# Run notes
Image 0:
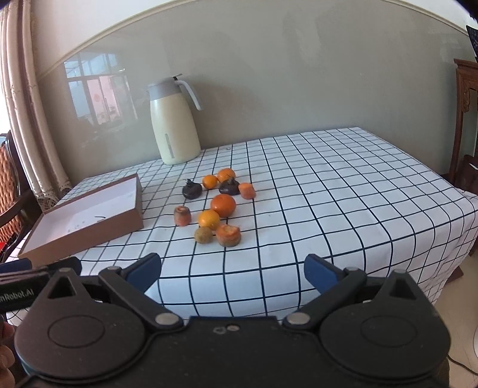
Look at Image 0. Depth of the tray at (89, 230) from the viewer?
35.7 centimetres
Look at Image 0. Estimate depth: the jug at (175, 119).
61.3 centimetres
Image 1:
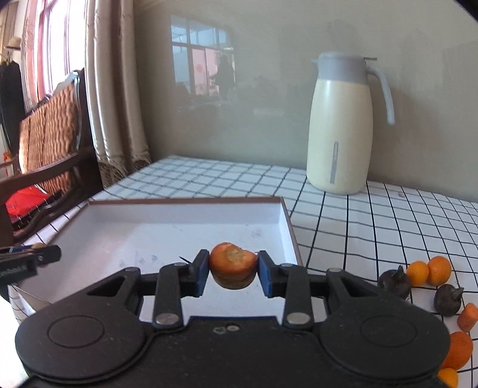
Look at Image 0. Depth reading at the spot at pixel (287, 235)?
31.3 centimetres
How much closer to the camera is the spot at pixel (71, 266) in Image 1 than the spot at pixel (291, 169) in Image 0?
24.6 centimetres
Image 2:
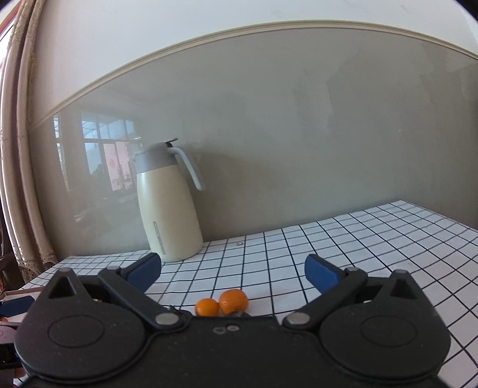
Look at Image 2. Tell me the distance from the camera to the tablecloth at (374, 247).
34.4 centimetres
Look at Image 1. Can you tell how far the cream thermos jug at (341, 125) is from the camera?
34.3 centimetres
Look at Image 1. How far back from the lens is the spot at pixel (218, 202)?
32.2 centimetres
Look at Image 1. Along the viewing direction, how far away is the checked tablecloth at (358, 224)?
31.7 centimetres
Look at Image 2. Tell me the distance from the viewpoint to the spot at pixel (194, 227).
51.6 centimetres
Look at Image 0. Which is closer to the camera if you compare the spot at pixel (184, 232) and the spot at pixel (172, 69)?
the spot at pixel (184, 232)
